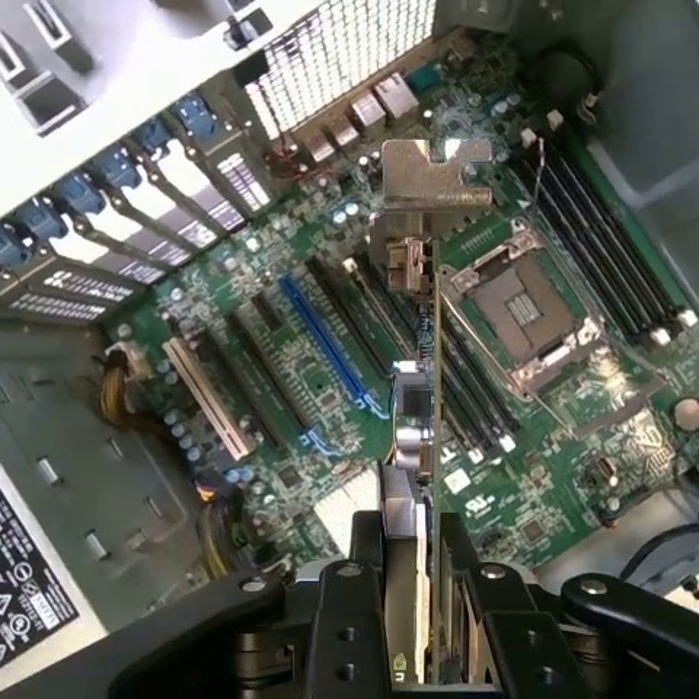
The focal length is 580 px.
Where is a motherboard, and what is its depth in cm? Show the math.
Location: (267, 348)
Edges: (290, 172), (562, 552)
Span in pixels = √((562 - 290)² + (552 - 172)²) = 467 px
True span ≈ 29.3 cm
Depth = focal length × true span / span in pixels = 580 × 29.3 / 467 = 36.4 cm
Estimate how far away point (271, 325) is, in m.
0.36
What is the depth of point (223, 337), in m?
0.37
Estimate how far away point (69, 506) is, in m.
0.24
